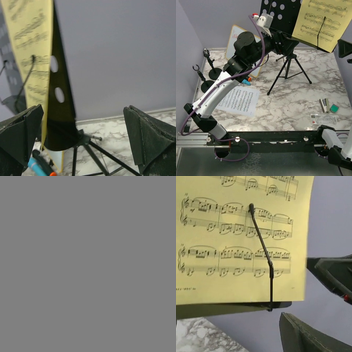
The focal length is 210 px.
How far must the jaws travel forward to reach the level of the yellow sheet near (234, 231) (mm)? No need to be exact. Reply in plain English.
Roughly 130 mm ahead of the tips.
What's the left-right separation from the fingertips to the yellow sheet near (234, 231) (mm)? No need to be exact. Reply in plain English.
Roughly 5 mm right for the yellow sheet near (234, 231).
